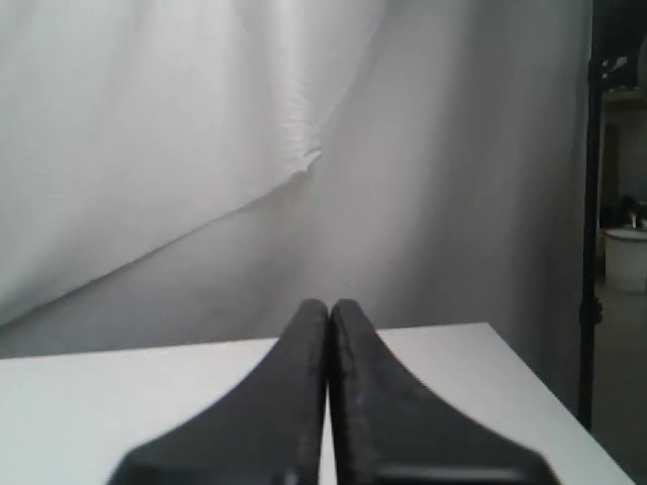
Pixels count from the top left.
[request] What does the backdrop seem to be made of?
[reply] Pale fabric or sheeting
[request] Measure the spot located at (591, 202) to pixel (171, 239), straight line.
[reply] They're about 78.5 cm apart.
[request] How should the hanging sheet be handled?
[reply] Gently, without pulling it down
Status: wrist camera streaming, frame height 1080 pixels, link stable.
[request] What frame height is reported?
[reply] 1080 pixels
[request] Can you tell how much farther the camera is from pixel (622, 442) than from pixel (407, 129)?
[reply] by 33.0 cm
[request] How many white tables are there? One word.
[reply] One
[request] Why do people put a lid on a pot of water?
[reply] A lid traps heat so the water boils sooner.
